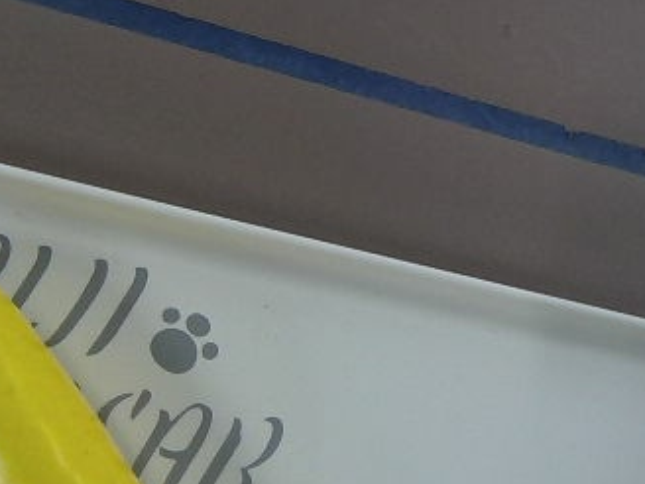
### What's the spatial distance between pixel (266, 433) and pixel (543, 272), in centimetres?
10.5

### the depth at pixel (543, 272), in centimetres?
30.8

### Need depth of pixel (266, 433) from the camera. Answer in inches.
11.4

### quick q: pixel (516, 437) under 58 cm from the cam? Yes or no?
yes

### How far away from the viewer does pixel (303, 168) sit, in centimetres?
29.9

